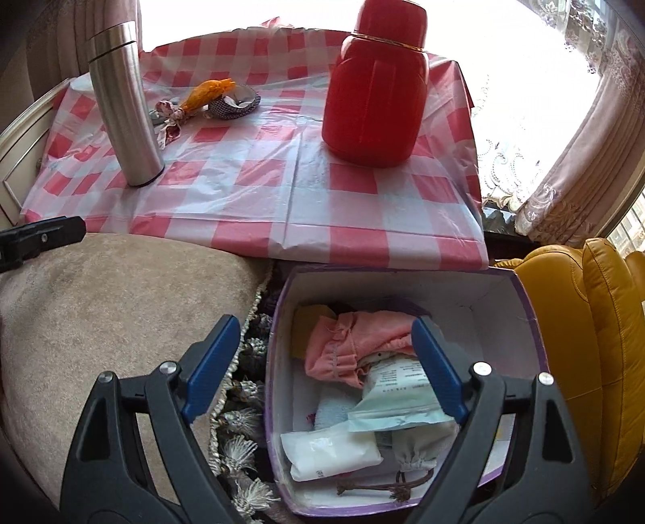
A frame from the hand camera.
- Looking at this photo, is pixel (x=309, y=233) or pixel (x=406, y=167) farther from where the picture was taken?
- pixel (x=406, y=167)
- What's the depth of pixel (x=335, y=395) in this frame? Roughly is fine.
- 10 inches
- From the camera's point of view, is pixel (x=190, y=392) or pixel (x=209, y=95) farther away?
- pixel (x=209, y=95)
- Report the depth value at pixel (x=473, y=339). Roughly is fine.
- 13 inches
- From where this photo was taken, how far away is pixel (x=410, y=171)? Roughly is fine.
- 12 inches
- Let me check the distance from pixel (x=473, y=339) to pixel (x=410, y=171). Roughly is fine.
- 11 inches
